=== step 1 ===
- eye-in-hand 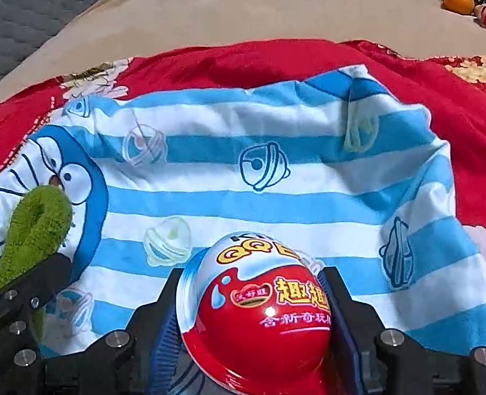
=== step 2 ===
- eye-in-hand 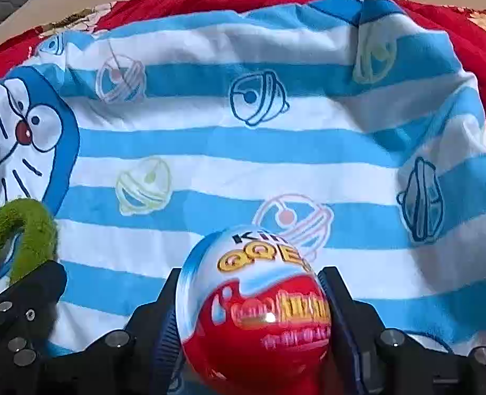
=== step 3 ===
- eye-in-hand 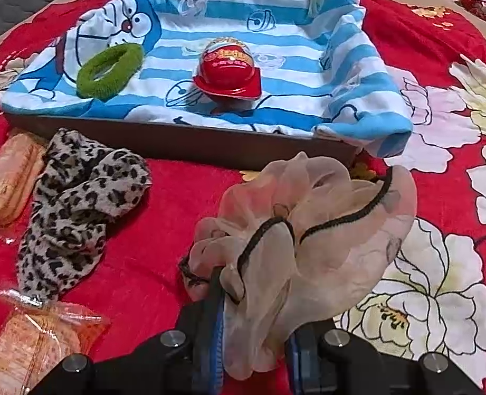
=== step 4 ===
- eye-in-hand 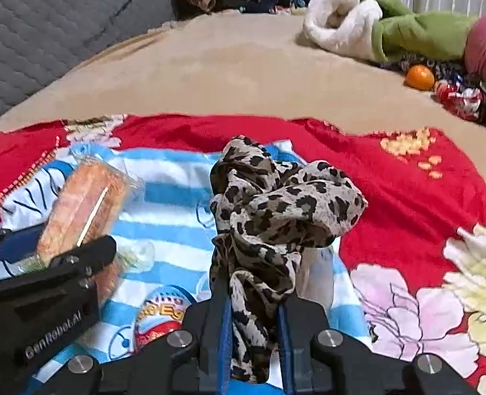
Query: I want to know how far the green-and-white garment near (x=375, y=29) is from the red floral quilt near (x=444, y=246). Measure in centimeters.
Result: 63.2 cm.
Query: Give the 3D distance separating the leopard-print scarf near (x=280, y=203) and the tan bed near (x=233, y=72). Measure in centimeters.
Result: 62.1 cm.
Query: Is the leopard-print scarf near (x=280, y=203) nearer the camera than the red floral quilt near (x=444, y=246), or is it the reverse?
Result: The leopard-print scarf.
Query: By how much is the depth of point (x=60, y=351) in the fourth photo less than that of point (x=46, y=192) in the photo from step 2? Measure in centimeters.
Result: 8.1 cm.
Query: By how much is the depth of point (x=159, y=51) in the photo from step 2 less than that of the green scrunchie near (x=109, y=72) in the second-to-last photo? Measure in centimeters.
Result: 9.8 cm.
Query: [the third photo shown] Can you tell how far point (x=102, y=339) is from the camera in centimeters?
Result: 13.5 cm.
